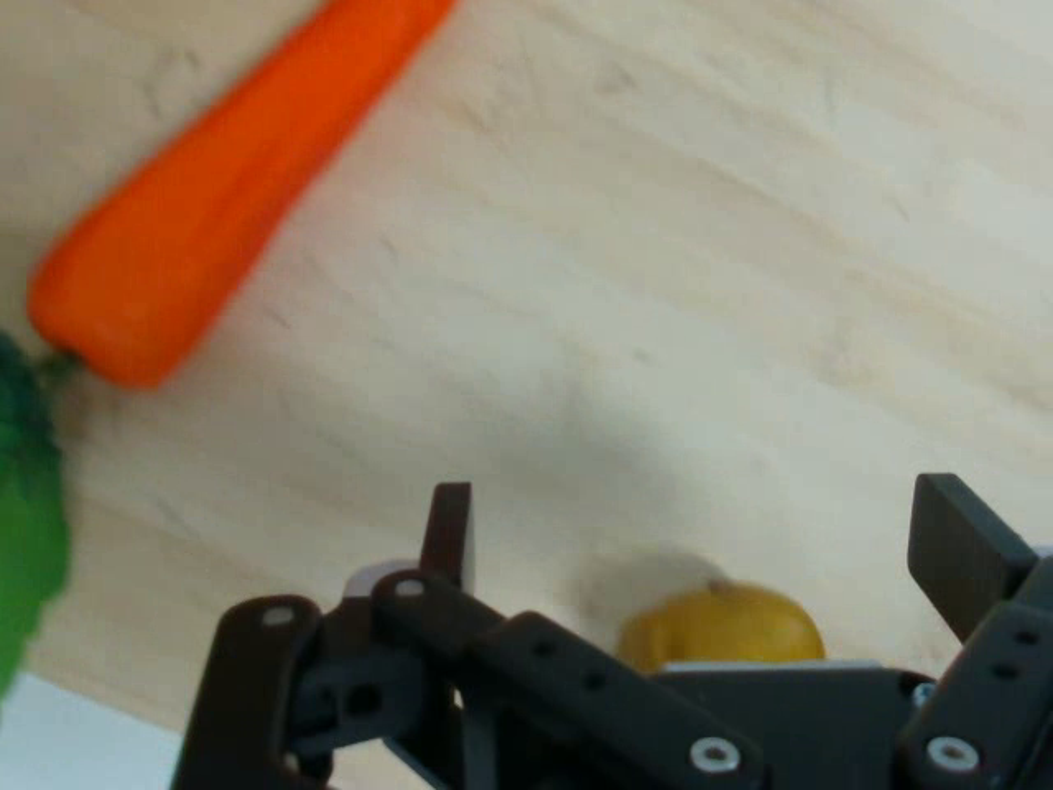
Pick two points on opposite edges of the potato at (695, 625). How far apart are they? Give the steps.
Physical size ≈ 4.8 cm
Edge pixels: (621, 631), (809, 617)
Size in the image = sqrt((809 - 621)^2 + (631 - 617)^2) = 189 px
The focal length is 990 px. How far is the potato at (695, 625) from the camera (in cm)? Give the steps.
Distance from the camera = focal length * physical size / size in the image = 990 * 4.8 / 189 = 25.1 cm
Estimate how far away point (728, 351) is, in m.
0.308
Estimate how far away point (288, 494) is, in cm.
27.1
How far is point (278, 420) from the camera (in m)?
0.274
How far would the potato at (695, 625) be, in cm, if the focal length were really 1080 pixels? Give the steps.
Distance from the camera = focal length * physical size / size in the image = 1080 * 4.8 / 189 = 27.4 cm
